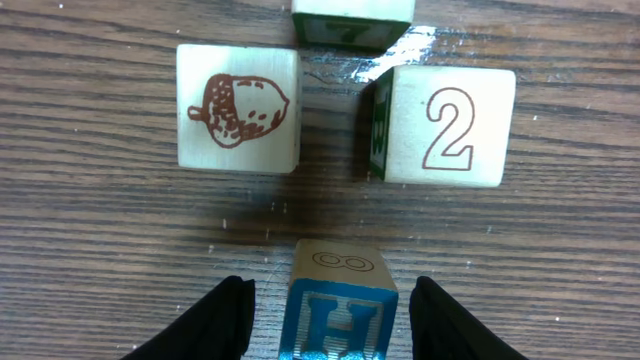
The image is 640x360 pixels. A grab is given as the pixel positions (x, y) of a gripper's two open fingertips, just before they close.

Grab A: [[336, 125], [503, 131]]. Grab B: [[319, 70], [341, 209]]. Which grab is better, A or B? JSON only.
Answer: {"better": "A", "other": "slips"}

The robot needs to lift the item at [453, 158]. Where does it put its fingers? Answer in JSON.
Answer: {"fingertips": [[325, 127], [515, 121]]}

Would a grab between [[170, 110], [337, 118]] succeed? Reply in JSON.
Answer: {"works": true}

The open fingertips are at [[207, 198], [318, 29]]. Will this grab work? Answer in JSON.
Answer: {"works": false, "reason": "blocked"}

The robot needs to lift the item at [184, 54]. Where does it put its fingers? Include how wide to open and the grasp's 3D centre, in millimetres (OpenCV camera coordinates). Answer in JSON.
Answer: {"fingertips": [[173, 109], [339, 115]], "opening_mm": 52, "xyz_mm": [-20, -21, 101]}

